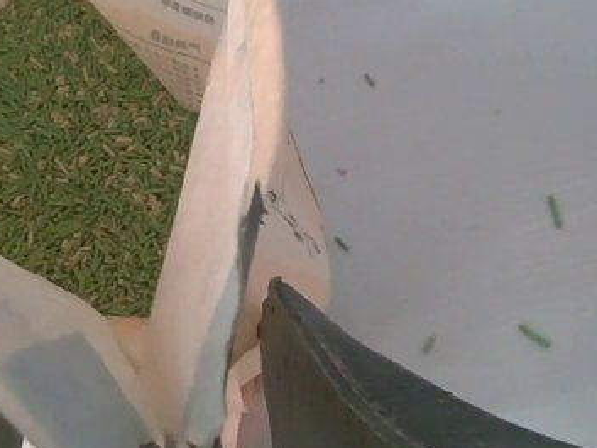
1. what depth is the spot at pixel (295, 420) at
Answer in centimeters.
12.1
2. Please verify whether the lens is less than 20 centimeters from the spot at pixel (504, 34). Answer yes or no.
no
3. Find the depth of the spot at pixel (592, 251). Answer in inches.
10.2
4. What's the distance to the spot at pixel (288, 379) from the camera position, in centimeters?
12.7
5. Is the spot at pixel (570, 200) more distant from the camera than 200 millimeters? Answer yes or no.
yes
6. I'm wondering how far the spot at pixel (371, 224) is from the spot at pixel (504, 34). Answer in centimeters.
10.1
